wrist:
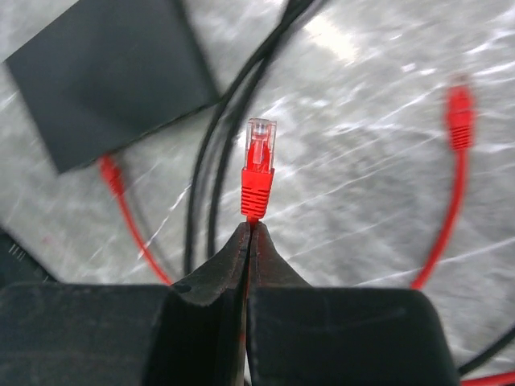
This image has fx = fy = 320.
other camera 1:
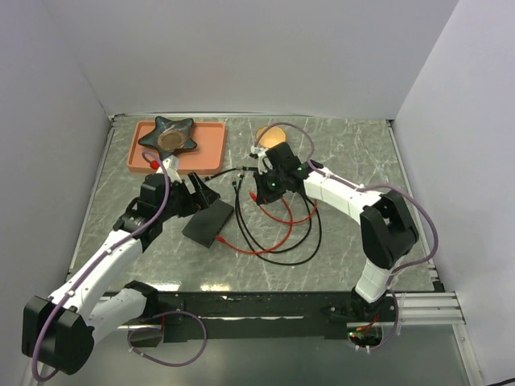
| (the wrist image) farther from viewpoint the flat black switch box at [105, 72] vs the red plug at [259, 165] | The flat black switch box. |
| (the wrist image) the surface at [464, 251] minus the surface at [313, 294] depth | 172 mm. |
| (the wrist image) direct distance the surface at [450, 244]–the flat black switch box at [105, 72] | 266 mm. |
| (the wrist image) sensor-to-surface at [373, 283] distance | 230 mm. |
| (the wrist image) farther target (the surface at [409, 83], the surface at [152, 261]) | The surface at [152, 261]. |
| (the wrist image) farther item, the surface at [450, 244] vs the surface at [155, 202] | The surface at [155, 202]. |
